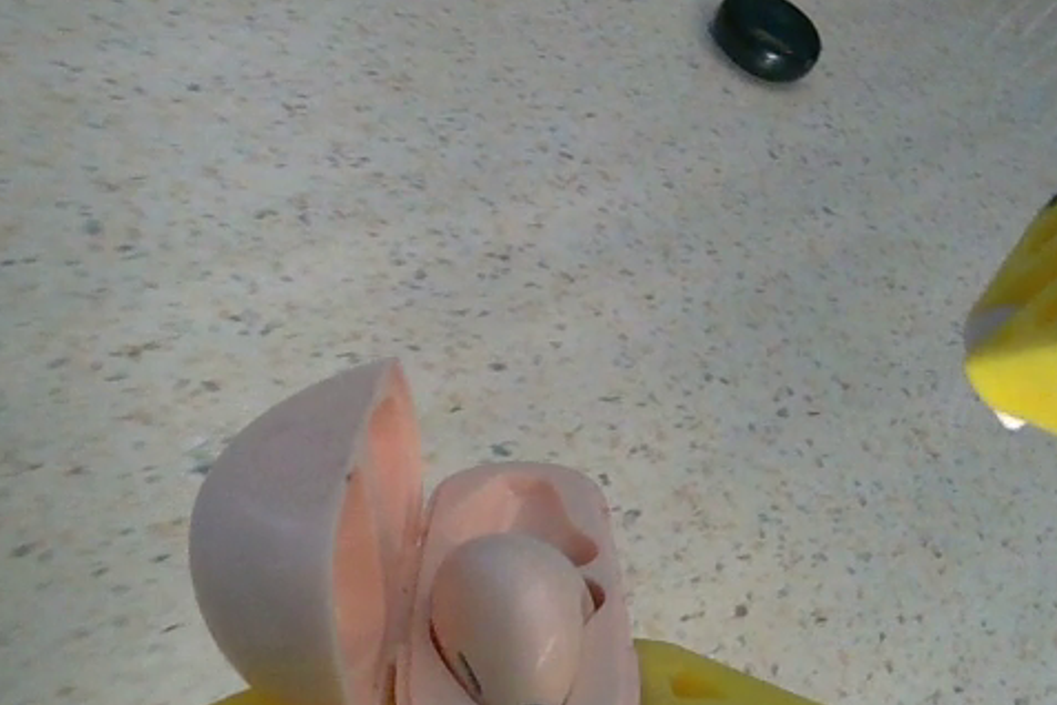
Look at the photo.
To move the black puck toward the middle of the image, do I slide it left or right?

left

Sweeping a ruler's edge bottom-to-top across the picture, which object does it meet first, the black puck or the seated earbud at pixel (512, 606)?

the seated earbud

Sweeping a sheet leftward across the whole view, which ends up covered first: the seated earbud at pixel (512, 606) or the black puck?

the black puck

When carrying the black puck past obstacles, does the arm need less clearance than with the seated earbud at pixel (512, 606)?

no

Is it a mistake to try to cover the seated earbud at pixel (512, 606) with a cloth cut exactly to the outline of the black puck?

no

